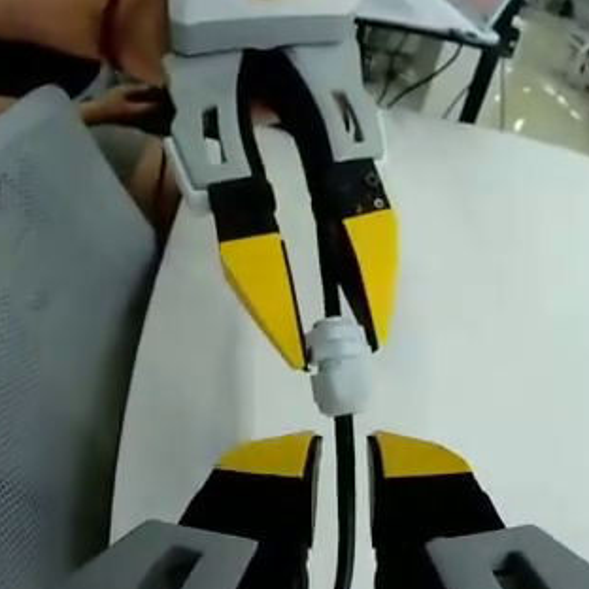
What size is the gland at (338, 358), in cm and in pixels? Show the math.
Physical size: about 3.2 cm
Edge pixels: (334, 318), (346, 416)
Size in pixels = sqrt((346 - 334)^2 + (416 - 318)^2) = 99 px
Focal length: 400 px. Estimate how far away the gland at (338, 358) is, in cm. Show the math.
Depth = focal length * physical size / size in pixels = 400 * 3.2 / 99 = 12.9 cm
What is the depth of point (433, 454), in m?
0.088
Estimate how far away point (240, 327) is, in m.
0.281
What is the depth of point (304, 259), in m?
0.336
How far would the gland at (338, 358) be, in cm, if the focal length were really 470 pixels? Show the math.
Depth = focal length * physical size / size in pixels = 470 * 3.2 / 99 = 15.2 cm
